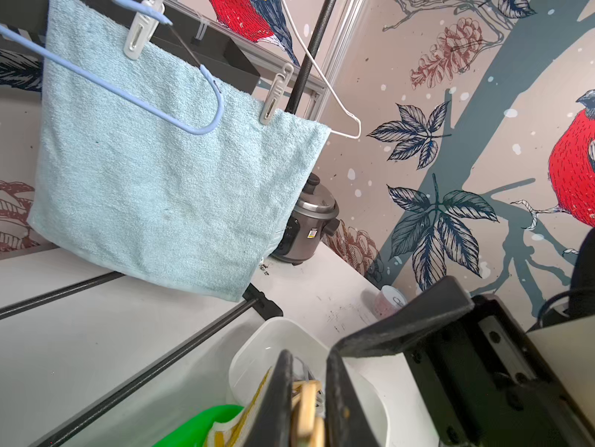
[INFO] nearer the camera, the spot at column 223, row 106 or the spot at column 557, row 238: The spot at column 223, row 106.
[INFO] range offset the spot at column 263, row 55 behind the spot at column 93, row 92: 31.1 cm.
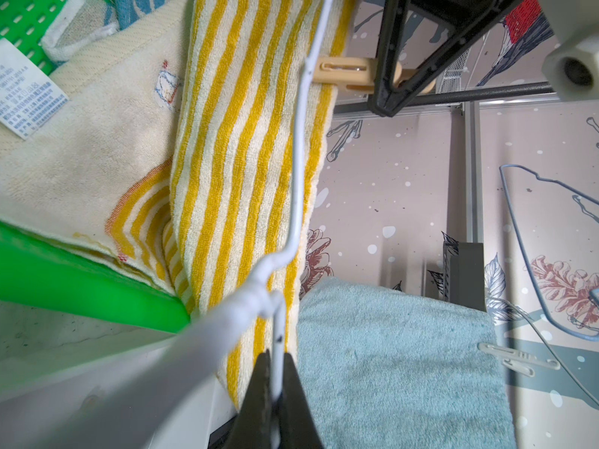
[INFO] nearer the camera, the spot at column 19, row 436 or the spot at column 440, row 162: The spot at column 19, row 436.
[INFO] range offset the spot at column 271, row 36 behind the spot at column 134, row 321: 3.9 cm.
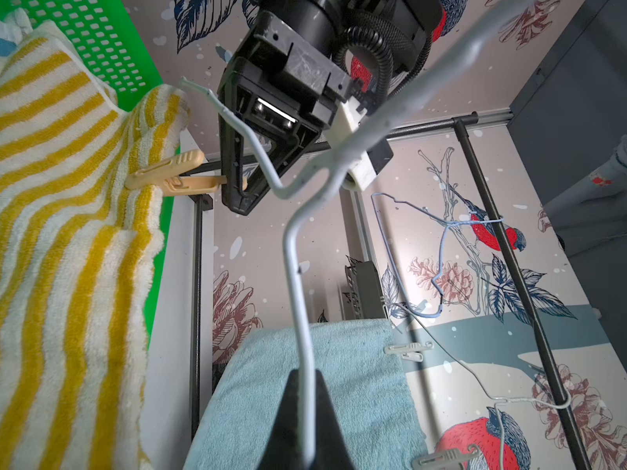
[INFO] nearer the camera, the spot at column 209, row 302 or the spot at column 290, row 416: The spot at column 290, row 416.
